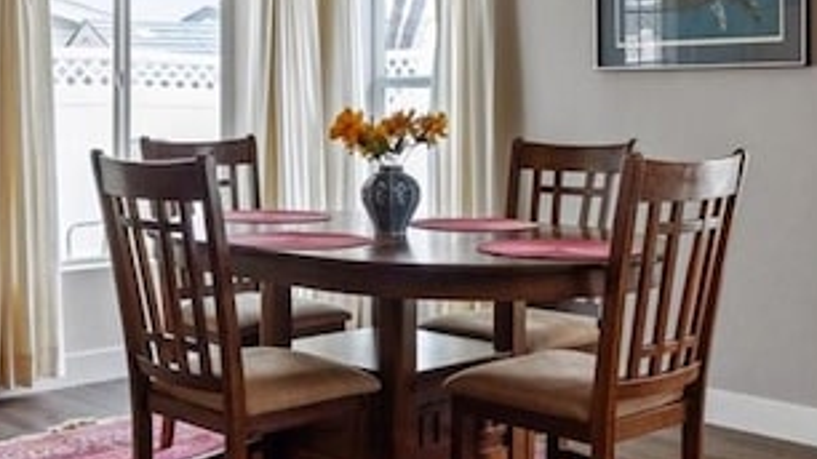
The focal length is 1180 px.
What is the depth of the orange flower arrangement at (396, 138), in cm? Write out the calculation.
Edge pixels: (328, 132), (446, 137)
Actual size ≈ 32.0 cm
Size in the image = √((446 − 328)² + (137 − 132)²) = 118 px
Depth = focal length × actual size ÷ size in the image = 1180 × 32.0 ÷ 118 = 320.0 cm
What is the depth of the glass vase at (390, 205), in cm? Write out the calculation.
Edge pixels: (390, 160), (390, 240)
Actual size ≈ 21.3 cm
Size in the image = 240 − 160 = 80 px
Depth = focal length × actual size ÷ size in the image = 1180 × 21.3 ÷ 80 = 314.2 cm
